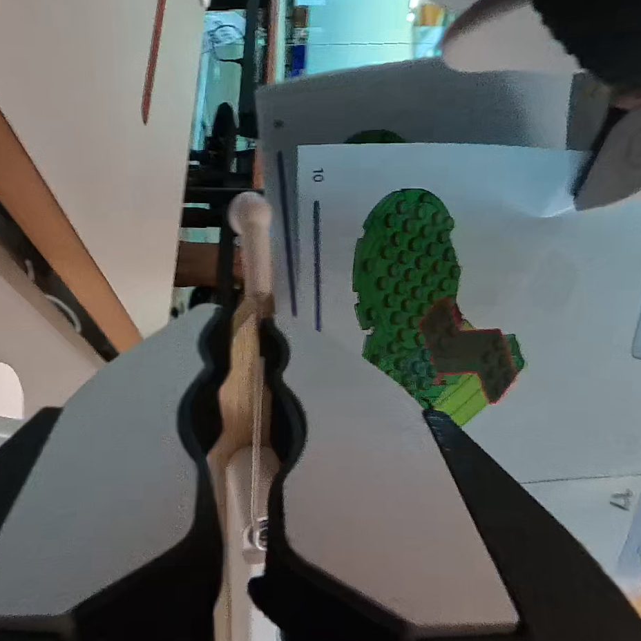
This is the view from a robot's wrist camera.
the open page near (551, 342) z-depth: 15.8 centimetres
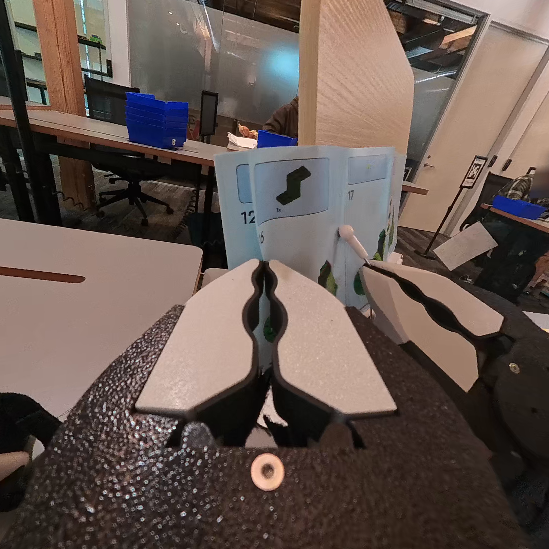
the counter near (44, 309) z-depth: 31.6 centimetres
